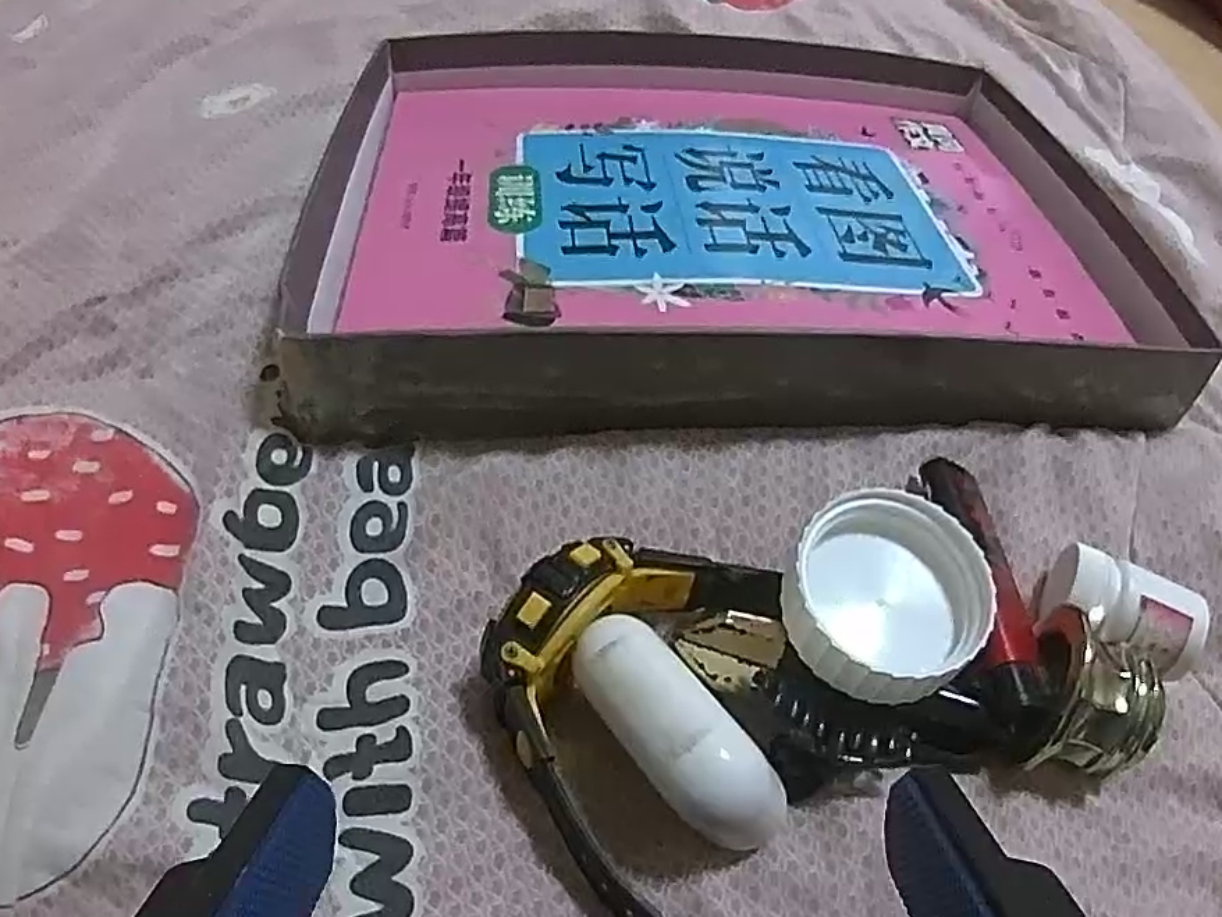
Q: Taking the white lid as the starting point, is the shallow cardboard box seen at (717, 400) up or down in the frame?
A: up
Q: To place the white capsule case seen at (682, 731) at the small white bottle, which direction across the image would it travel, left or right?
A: right
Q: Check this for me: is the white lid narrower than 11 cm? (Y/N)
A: Y
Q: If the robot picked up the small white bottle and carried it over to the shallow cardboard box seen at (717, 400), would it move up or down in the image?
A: up
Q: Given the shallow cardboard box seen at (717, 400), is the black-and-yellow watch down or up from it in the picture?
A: down
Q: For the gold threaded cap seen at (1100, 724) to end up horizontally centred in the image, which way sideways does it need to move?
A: left
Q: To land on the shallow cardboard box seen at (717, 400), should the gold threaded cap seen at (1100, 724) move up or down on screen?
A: up
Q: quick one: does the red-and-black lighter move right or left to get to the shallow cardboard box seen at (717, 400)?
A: left
